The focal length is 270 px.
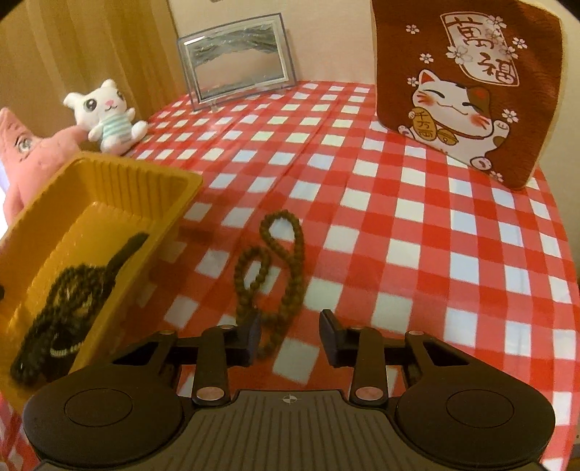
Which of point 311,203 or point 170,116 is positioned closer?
point 311,203

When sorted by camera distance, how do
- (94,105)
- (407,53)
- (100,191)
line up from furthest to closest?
1. (94,105)
2. (100,191)
3. (407,53)

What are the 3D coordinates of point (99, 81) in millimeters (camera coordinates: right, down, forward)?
(-419, -374, 396)

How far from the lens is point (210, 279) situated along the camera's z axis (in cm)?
23.2

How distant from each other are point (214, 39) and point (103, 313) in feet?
1.750

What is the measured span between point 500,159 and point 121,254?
41.1 cm

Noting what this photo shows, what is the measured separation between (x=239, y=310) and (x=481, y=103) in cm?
32.7

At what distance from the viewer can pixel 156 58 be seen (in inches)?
19.89

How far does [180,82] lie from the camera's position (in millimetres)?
605

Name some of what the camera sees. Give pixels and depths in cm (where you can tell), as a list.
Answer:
- brown bead string (300, 265)
- brown lucky-cat cushion (464, 91): 21.7 cm

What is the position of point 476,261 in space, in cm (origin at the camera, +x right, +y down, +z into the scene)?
(16.4, 0.9, 19.5)

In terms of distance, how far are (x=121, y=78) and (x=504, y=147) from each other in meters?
0.732

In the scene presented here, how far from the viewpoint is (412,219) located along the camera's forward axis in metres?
0.236

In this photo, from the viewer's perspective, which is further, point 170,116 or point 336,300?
point 170,116

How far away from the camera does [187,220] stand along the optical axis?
0.286 m

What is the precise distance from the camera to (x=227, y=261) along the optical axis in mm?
241

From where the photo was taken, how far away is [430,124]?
28.2cm

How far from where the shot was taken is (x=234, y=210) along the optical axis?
28.2cm
